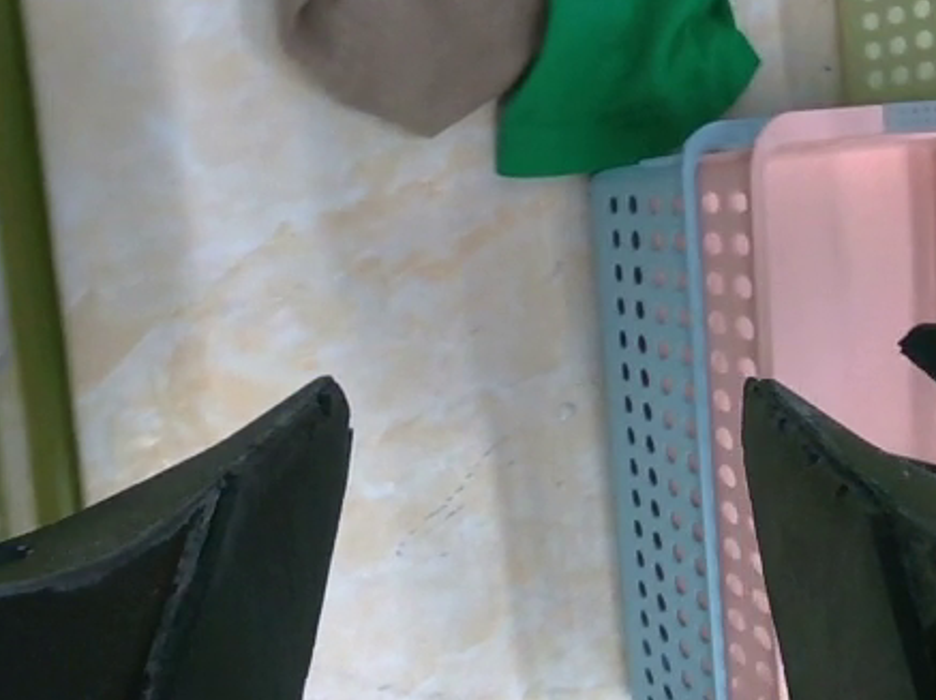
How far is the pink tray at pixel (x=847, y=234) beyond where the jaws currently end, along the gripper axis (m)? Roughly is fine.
~0.21 m.

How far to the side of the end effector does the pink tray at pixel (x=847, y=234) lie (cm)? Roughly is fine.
15 cm right.

